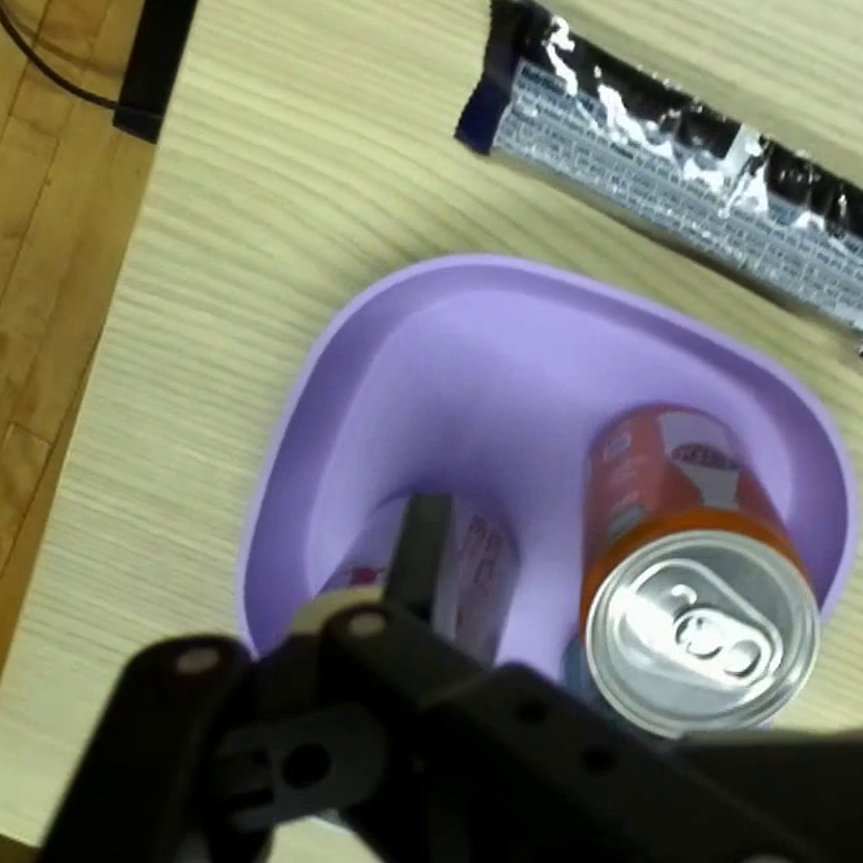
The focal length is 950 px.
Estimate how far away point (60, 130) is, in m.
1.037
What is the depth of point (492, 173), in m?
0.301
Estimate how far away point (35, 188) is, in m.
1.059
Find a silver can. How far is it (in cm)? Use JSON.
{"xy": [701, 634], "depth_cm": 22.2}
